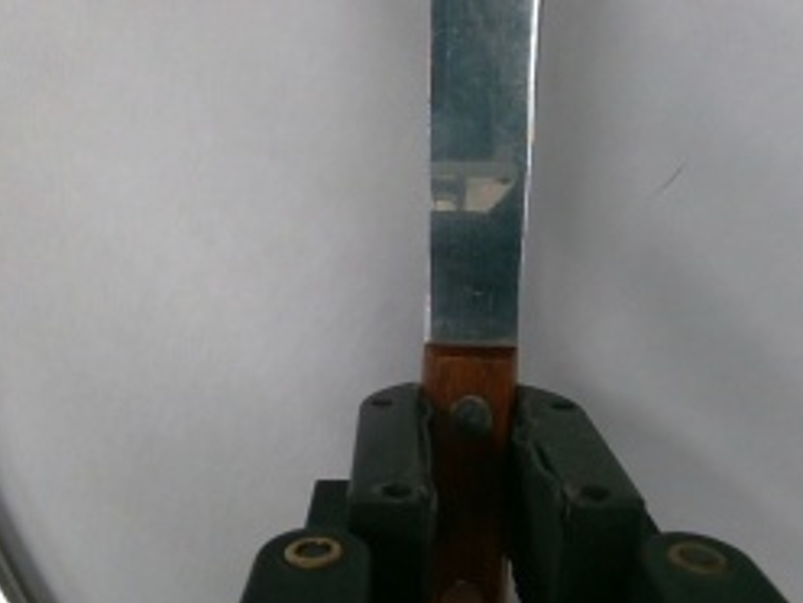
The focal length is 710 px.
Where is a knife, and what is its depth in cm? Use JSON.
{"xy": [484, 56], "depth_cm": 8.3}
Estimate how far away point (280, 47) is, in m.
0.118
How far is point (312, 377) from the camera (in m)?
0.121
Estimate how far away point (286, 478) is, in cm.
12.2
